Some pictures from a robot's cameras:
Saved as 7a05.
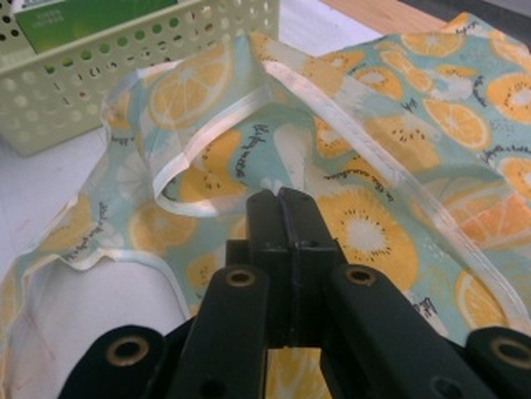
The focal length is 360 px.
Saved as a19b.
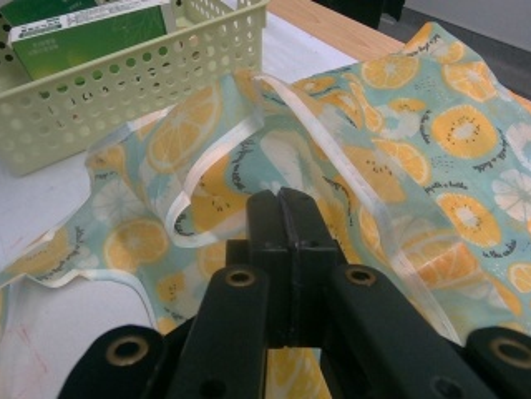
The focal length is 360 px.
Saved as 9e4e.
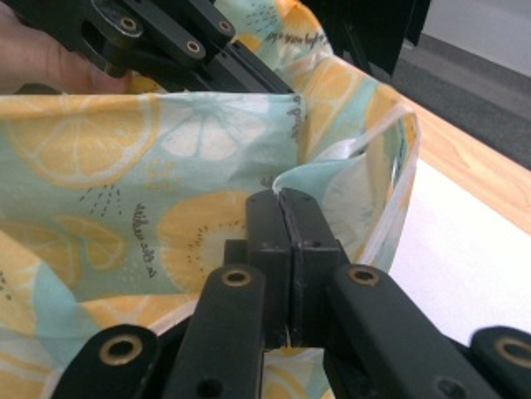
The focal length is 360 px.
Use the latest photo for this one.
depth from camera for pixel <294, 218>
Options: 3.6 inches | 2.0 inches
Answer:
3.6 inches
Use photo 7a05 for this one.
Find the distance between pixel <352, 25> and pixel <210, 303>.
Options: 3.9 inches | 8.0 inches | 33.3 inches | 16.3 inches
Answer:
16.3 inches
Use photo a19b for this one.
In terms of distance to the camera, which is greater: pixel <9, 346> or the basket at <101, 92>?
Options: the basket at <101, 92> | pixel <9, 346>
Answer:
the basket at <101, 92>
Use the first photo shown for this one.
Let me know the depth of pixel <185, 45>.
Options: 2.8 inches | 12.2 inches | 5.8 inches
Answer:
12.2 inches
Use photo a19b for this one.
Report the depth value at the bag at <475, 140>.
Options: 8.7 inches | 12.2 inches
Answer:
12.2 inches
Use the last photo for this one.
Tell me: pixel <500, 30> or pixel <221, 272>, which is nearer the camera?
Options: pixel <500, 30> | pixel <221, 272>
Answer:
pixel <221, 272>
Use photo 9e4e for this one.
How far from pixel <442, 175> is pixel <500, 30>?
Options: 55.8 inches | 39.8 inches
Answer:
55.8 inches
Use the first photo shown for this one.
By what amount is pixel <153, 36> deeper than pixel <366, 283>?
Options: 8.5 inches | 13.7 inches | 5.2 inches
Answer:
8.5 inches
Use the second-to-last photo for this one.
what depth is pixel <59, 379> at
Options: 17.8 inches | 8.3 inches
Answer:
8.3 inches
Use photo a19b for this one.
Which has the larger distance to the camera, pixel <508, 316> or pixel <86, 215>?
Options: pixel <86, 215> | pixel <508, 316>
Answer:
pixel <86, 215>
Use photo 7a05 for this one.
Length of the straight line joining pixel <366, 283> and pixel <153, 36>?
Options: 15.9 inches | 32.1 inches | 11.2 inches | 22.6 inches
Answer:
11.2 inches
